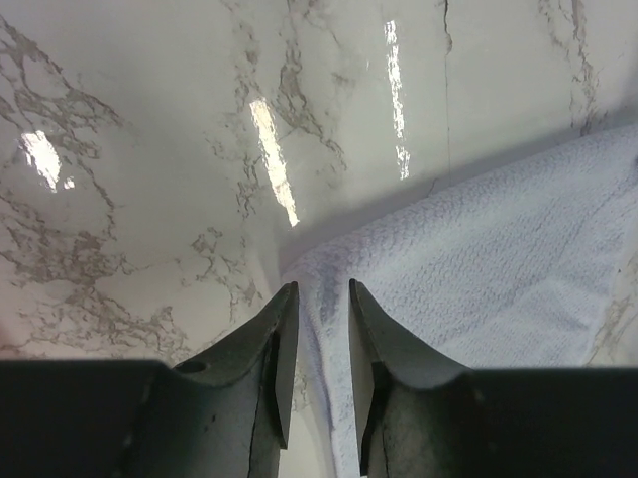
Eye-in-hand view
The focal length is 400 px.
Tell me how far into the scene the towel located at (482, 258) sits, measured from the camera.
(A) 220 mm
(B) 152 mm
A
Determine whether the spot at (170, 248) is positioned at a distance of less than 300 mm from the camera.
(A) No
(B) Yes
B
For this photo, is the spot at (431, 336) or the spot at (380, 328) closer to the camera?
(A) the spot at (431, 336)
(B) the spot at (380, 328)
B
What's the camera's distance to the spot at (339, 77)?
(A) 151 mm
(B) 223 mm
A
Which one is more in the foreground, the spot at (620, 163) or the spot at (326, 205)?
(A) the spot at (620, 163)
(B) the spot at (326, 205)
B
